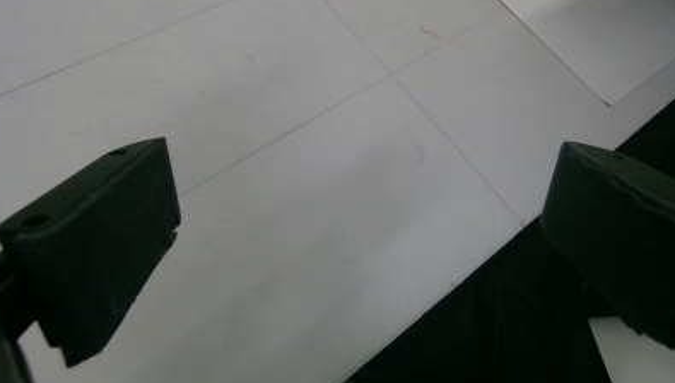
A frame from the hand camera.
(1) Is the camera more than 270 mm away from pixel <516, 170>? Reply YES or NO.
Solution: NO
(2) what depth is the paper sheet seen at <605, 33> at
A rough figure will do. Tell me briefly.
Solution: 241 mm, roughly.
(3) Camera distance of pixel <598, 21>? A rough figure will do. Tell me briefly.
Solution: 244 mm from the camera.
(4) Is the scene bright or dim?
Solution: The scene is rather dim, with soft, greyish light.
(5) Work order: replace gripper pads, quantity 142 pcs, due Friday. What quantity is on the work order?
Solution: 142 pcs
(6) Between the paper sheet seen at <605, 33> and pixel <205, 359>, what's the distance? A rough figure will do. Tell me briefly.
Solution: My estimate is 301 mm.
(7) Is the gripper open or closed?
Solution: Open
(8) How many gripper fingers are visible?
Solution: Two dark gripper fingers are visible.
